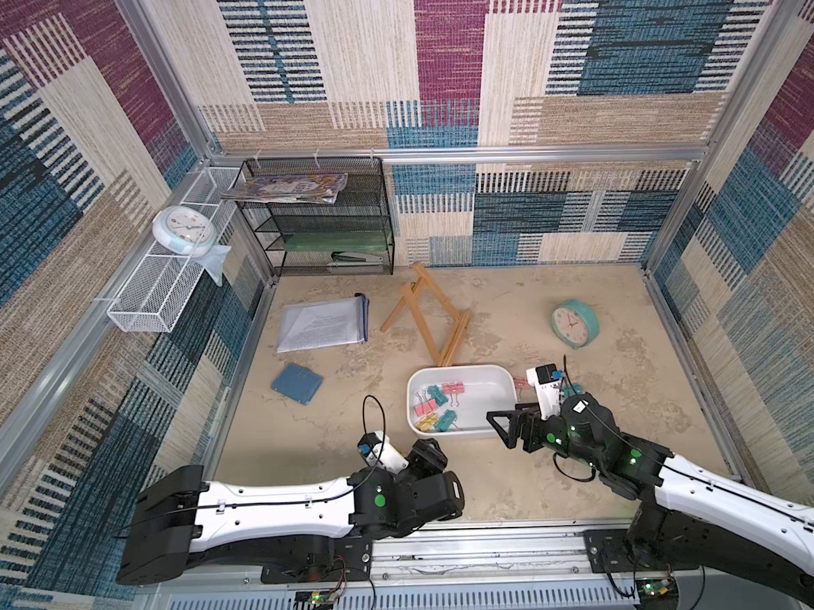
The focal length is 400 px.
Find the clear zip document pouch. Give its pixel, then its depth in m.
(344, 321), 1.089 m
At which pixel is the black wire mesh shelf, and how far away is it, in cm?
(340, 236), 115.0 cm
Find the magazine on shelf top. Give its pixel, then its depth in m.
(281, 188), 0.891 m
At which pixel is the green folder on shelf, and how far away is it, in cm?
(361, 242), 102.5 cm
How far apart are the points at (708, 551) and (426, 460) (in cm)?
43.7
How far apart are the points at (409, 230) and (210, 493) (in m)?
0.84
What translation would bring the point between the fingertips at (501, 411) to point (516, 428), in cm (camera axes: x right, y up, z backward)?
1.1, -0.1, 10.1
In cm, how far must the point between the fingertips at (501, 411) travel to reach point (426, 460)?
18.0
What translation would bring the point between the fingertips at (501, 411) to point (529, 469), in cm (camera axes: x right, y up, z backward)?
7.1, -14.4, -8.1
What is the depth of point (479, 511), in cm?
80.3
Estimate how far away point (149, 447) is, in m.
0.76
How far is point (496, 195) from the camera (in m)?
1.07
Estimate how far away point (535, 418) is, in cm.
67.2
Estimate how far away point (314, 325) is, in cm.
109.4
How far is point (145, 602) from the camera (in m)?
0.72
